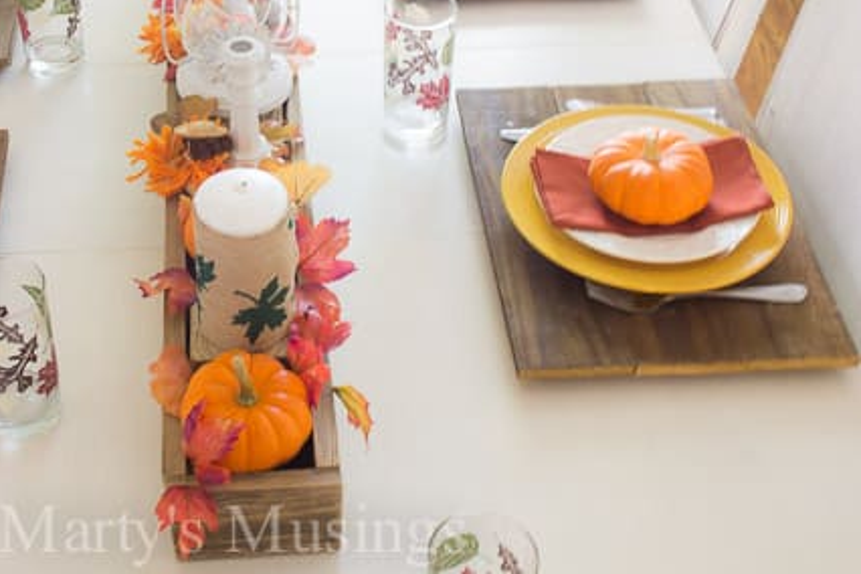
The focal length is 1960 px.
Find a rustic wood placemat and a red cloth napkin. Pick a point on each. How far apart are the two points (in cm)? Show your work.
Rustic wood placemat: pixel (627, 336), depth: about 176.0 cm
Red cloth napkin: pixel (597, 217), depth: about 183.4 cm
Difference in the image plane: about 10.6 cm
Depth difference = 183.4 - 176.0 = 7.4 cm
Distance = sqrt(difference in the image plane^2 + depth difference^2) = sqrt(10.6^2 + 7.4^2) = 12.9 cm
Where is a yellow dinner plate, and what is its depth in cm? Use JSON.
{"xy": [633, 269], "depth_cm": 179.4}
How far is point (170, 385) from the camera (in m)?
1.683
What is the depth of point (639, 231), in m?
1.819
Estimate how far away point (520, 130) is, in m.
1.999
